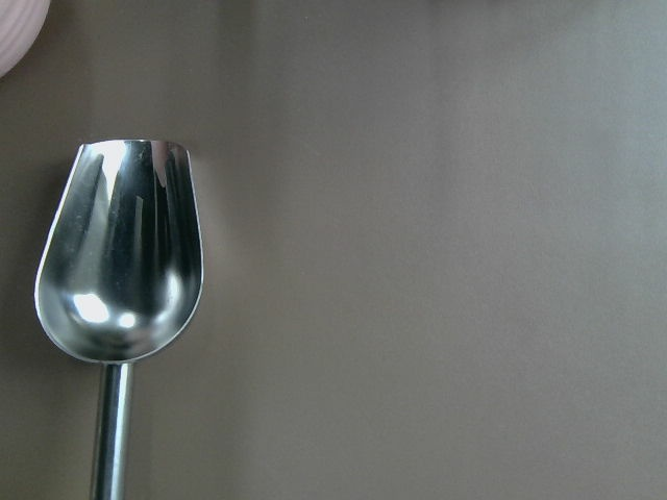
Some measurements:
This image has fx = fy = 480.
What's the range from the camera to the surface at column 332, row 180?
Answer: It's about 13.1 inches away.
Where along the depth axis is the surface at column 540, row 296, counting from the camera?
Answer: 13.2 inches, roughly.
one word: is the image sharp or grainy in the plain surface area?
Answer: Grainy
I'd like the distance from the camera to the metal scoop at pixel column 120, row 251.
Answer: Maybe 12.0 inches.
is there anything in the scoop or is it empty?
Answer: The scoop is empty.
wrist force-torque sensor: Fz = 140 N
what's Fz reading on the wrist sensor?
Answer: It reads 140 N
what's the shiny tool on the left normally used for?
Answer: It's used for scooping and transferring loose stuff like ice, flour or grains.
